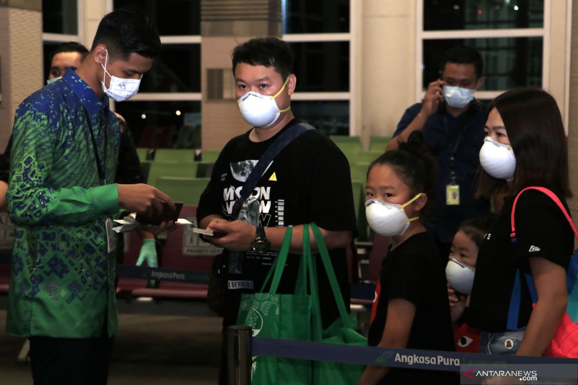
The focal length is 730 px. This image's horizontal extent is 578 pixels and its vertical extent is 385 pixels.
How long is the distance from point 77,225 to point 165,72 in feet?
45.0

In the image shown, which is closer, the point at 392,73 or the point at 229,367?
the point at 229,367

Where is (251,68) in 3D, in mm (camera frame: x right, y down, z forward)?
(-133, -436, 2566)

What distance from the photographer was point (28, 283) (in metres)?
2.21

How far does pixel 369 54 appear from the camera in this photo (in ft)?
47.5

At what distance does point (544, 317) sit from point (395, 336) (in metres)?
0.52

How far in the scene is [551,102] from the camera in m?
2.14

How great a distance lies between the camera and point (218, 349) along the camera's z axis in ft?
17.5

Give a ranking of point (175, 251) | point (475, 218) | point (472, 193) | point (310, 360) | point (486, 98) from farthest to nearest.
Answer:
point (486, 98)
point (175, 251)
point (472, 193)
point (475, 218)
point (310, 360)

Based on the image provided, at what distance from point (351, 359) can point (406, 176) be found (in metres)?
0.71

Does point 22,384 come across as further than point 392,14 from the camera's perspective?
No

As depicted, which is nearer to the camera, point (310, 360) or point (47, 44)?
point (310, 360)

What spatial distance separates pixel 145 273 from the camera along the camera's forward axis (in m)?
4.41

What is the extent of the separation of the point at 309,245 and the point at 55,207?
814 millimetres

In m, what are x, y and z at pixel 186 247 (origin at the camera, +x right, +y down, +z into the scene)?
(-0.71, 0.38, 5.07)

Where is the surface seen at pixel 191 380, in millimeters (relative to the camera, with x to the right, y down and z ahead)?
(-607, 1170, 4543)

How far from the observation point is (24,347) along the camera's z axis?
4.84 meters

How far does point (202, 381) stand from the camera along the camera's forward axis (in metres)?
4.51

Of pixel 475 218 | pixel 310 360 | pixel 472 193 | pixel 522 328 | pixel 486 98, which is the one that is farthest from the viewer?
pixel 486 98

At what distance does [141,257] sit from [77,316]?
1714mm

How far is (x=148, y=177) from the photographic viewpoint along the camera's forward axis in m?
7.59

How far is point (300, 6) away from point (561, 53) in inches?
206

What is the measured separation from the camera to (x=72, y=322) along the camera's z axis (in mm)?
2217
